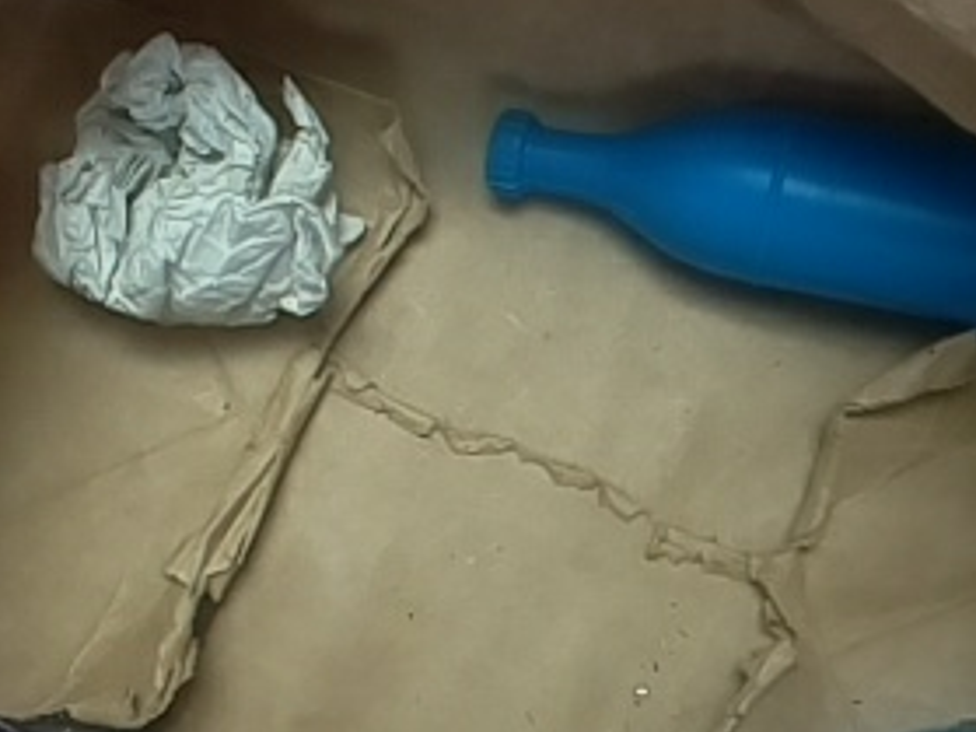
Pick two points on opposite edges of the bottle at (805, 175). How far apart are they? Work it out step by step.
Physical size ≈ 3.4 cm
Endpoints: (781, 292), (819, 110)
Size in pixels = √((819 - 781)² + (292 - 110)²) = 186 px
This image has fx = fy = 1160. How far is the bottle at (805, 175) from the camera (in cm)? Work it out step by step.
Depth = focal length × physical size / size in pixels = 1160 × 3.4 / 186 = 21.2 cm
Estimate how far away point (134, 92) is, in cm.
21.4
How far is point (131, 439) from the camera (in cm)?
24.9
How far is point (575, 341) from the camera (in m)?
0.242
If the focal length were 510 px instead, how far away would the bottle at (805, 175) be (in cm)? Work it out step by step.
Depth = focal length × physical size / size in pixels = 510 × 3.4 / 186 = 9.3 cm
